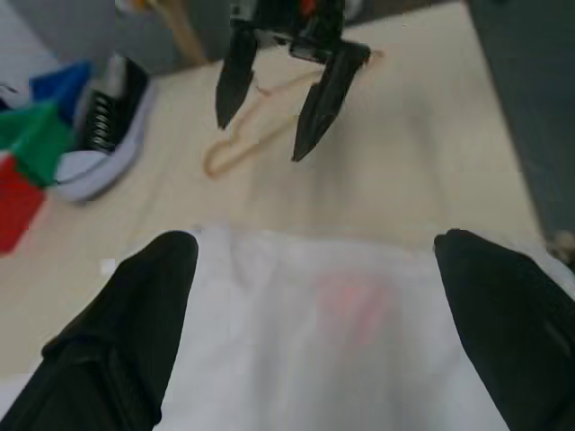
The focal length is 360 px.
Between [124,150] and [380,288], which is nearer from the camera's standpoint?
[380,288]

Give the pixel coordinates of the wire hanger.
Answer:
(239, 159)

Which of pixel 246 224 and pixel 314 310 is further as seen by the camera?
pixel 246 224

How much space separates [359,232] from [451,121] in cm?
15.0

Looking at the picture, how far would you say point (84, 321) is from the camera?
0.062 metres

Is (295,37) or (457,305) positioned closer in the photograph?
(457,305)

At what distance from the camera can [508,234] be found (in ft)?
0.827

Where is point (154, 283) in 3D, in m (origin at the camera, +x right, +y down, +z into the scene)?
(-0.028, 0.014, 0.074)

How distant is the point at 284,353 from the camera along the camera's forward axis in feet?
0.774

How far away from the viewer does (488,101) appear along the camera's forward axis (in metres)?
0.337

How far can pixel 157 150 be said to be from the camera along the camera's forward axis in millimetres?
476

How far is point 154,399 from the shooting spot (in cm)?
6.9

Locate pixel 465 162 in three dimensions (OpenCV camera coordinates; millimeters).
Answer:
(154, -47, 301)

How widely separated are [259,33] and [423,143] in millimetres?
185

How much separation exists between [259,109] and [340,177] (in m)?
0.180

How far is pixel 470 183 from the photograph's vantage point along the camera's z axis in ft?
0.941

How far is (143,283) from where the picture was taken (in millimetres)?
71

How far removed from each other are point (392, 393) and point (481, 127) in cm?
24.8
